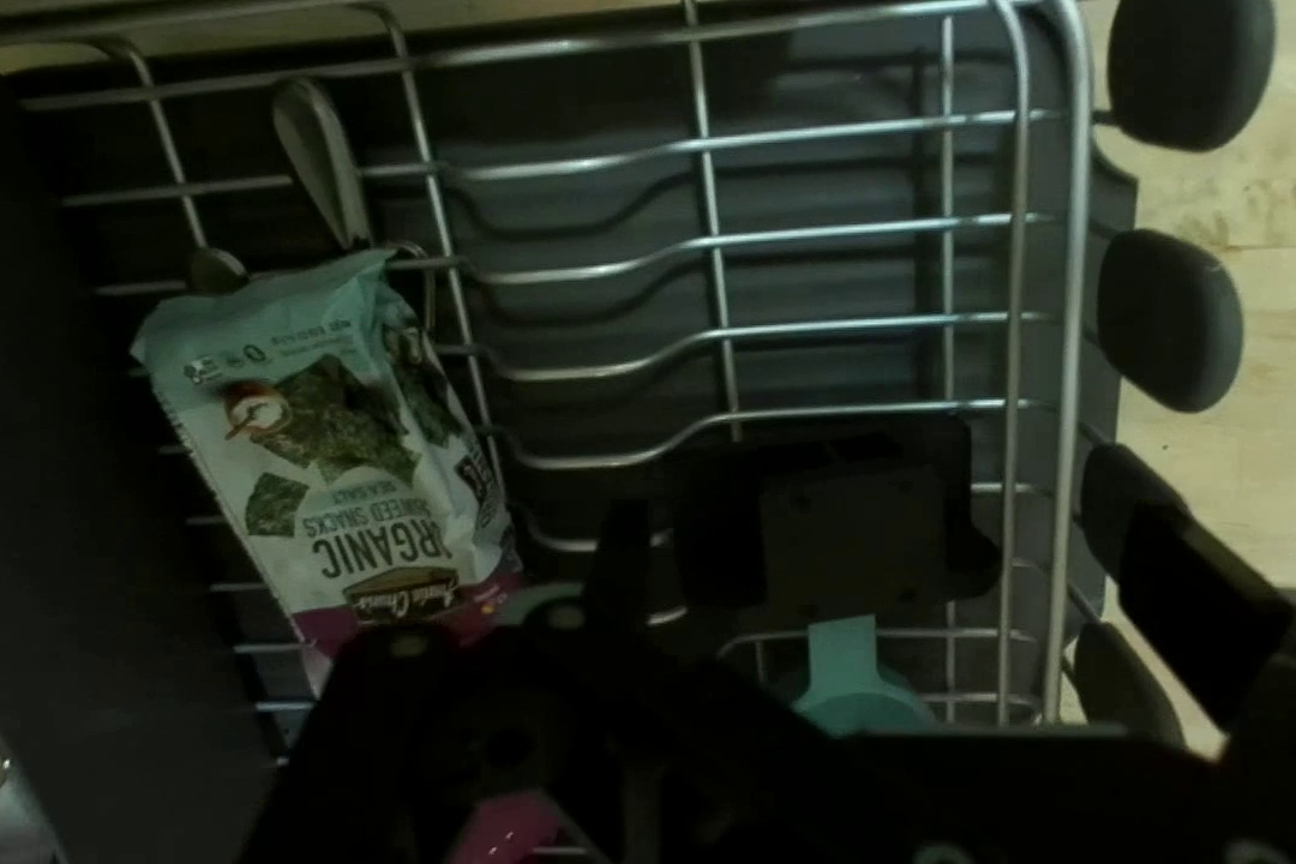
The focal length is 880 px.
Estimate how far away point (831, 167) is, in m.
0.29
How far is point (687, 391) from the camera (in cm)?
32.3
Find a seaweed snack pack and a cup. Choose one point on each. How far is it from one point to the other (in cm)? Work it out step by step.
Seaweed snack pack: at (340, 467), depth ≈ 27.9 cm
Cup: at (862, 703), depth ≈ 27.4 cm
Difference across the image ≈ 18.0 cm
Depth difference = 27.9 - 27.4 = 0.5 cm
Straight-line distance = √(difference across the image² + depth difference²) = √(18.0² + 0.5²) = 18.0 cm
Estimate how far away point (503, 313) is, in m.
0.32
